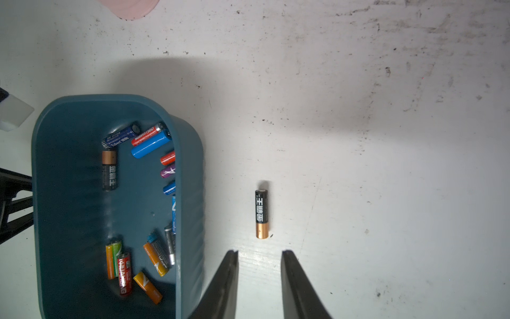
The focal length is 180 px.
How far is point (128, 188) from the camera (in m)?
0.229
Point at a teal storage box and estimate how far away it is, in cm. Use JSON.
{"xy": [80, 215], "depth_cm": 21.1}
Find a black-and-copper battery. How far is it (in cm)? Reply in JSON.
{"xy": [261, 194], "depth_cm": 18.9}
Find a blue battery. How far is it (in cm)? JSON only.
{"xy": [128, 132], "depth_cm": 21.2}
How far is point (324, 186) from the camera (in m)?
0.189
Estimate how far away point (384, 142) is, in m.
0.177
